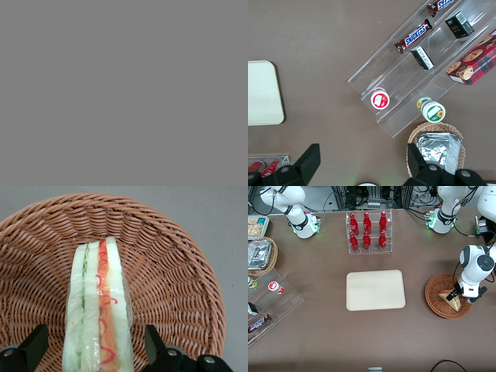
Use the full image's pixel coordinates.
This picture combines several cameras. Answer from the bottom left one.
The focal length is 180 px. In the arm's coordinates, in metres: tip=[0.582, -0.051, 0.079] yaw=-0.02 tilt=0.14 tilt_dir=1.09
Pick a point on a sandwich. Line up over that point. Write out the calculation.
Sandwich: pixel (98, 313)
Spot straight below the gripper: (97, 329)
Offset right in the image ~ 0.002 m
Offset up in the image ~ 0.021 m
Image right, in the arm's axes = (cos(yaw), sin(yaw)) = (cos(-0.02), sin(-0.02)) = (1.000, -0.020)
Image up, in the arm's axes = (-sin(yaw), cos(yaw)) = (0.020, 1.000)
Move = offset right * image right + offset up * image up = 0.002 * (1.000, -0.020) + 0.021 * (0.020, 1.000) = (0.002, 0.021) m
Target = tip + move = (0.582, -0.051) + (0.002, 0.021) = (0.584, -0.030) m
Distance to move = sqrt(0.002**2 + 0.021**2) = 0.021 m
Already lined up (within 0.02 m)? 0.021 >= 0.02, so no
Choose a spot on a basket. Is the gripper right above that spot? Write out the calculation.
Basket: pixel (17, 275)
Spot straight below the gripper: (97, 329)
Offset right in the image ~ -0.099 m
Offset up in the image ~ 0.047 m
Image right, in the arm's axes = (cos(yaw), sin(yaw)) = (cos(-0.02), sin(-0.02)) = (1.000, -0.020)
Image up, in the arm's axes = (-sin(yaw), cos(yaw)) = (0.020, 1.000)
Move = offset right * image right + offset up * image up = -0.099 * (1.000, -0.020) + 0.047 * (0.020, 1.000) = (-0.098, 0.049) m
Target = tip + move = (0.582, -0.051) + (-0.098, 0.049) = (0.484, -0.002) m
Distance to move = sqrt((-0.098)**2 + 0.049**2) = 0.110 m
Lined up (within 0.02 m)? 0.110 >= 0.02, so no
